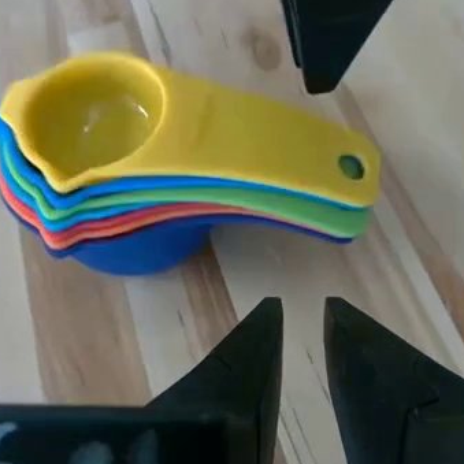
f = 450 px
Q: How far is the measuring cups at 100,129 laterally from where the fingertips are?
A) left: 7.2cm
B) right: 7.2cm
A: A)
Q: How far should I advance the hand so its fingertips are level with the measuring cups at 100,129?
A) 15.3cm
B) 1.5cm
C) 7.1cm
D) 3.3cm
A: C)
